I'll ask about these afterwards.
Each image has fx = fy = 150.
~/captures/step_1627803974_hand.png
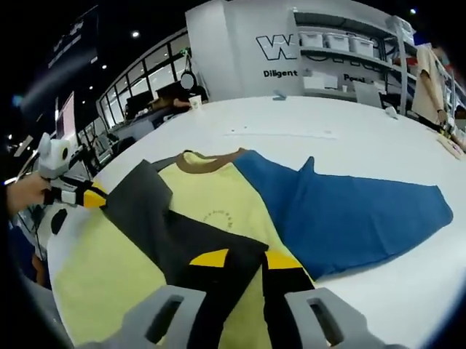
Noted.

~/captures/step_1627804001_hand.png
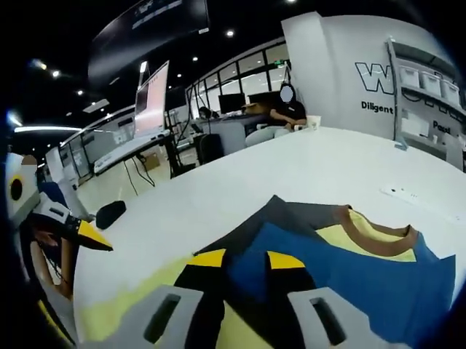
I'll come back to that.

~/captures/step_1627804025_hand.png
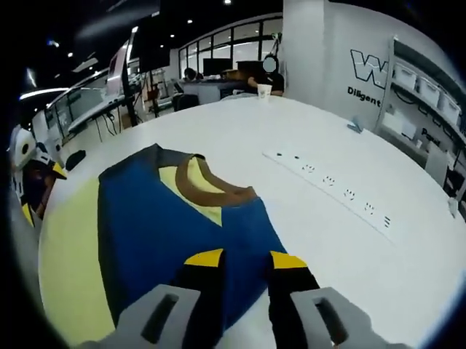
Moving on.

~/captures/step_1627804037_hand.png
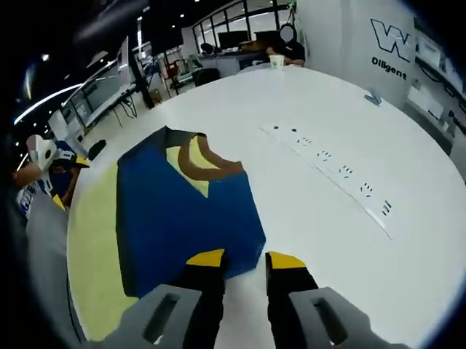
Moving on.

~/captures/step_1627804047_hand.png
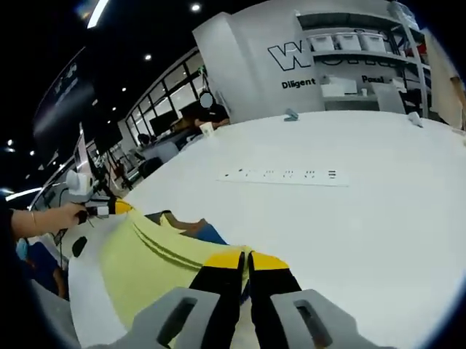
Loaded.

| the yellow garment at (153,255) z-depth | 18.4 cm |
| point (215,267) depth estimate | 8.1 cm |
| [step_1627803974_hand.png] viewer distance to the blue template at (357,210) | 13.0 cm |
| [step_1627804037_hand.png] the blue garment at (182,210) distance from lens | 18.0 cm |
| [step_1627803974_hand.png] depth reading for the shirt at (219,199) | 19.8 cm |
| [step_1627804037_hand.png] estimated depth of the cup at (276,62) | 54.1 cm |
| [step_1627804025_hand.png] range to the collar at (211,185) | 20.5 cm |
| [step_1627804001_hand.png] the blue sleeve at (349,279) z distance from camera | 10.1 cm |
